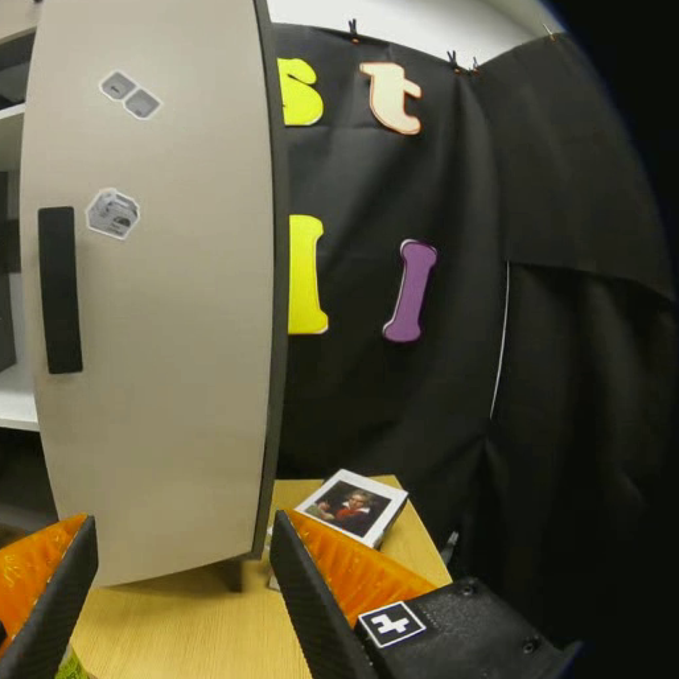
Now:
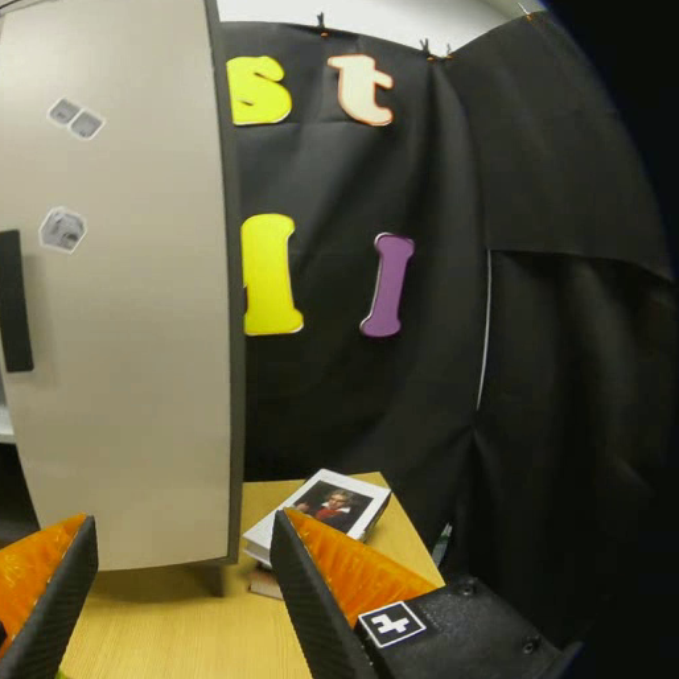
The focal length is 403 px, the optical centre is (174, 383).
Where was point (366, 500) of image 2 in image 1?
[384, 501]
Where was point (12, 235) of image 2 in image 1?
[67, 213]
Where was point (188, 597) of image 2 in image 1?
[207, 592]
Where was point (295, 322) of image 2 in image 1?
[321, 324]
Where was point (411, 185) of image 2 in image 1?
[436, 195]
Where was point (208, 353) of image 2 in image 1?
[249, 348]
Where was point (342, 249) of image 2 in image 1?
[369, 253]
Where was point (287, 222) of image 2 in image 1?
[316, 224]
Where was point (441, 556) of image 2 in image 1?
[449, 559]
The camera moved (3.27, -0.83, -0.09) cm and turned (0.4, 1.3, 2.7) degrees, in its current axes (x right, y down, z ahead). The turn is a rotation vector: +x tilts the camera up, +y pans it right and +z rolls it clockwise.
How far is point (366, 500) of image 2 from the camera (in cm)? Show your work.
In image 1: (384, 501)
Lens distortion: too large to triangulate
Depth by eye ~ 58.7 cm
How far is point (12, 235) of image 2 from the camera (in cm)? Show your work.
In image 1: (67, 213)
Lens distortion: too large to triangulate
Depth by eye ~ 34.2 cm
